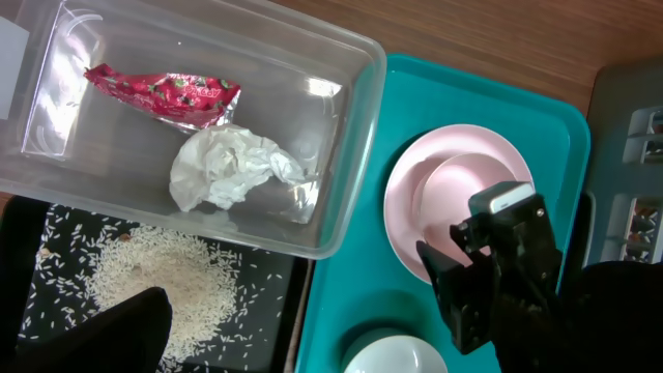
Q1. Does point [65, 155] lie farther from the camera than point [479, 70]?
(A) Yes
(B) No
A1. (B)

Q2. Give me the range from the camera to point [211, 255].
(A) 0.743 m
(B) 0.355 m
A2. (B)

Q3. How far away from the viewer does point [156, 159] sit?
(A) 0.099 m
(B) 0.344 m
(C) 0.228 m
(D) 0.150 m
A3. (B)

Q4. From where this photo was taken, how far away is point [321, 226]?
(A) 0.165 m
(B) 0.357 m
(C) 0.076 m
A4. (B)

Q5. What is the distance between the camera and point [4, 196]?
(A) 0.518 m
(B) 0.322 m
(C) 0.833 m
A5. (B)

